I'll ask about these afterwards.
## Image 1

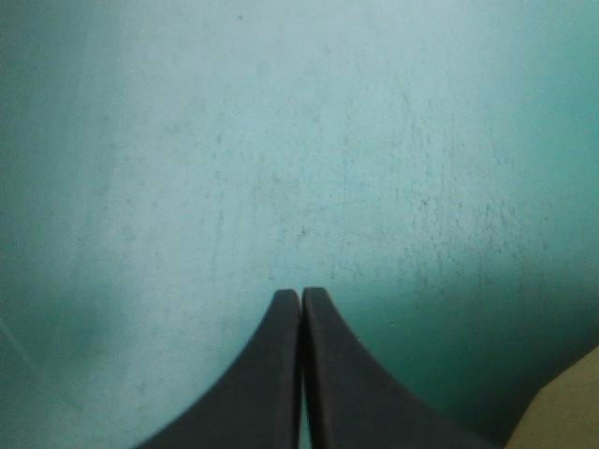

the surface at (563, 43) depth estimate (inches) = 19.9
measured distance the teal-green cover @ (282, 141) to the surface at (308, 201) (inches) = 1.7
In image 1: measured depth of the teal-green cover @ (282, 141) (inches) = 11.7
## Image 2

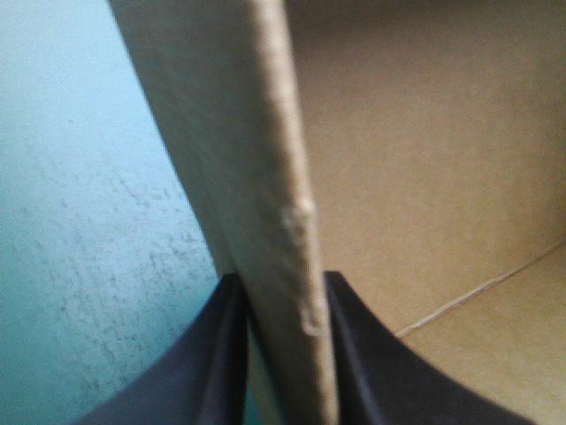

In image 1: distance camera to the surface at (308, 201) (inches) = 11.8
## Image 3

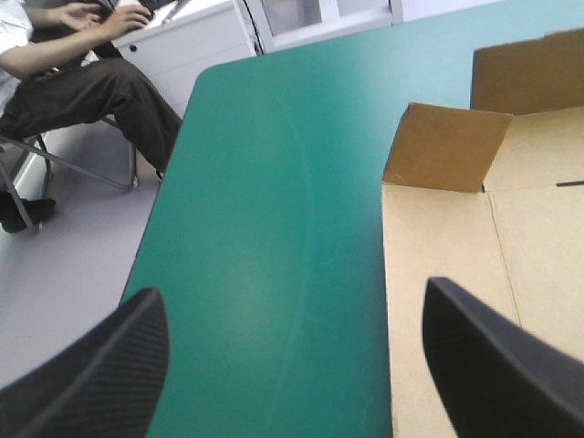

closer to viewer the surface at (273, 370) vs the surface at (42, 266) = surface at (273, 370)
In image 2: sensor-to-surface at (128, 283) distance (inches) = 13.2
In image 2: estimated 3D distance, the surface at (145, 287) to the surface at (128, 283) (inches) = 0.5
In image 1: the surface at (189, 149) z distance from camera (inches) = 10.4
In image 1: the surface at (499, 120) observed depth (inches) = 16.5
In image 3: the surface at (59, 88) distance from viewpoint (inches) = 52.2
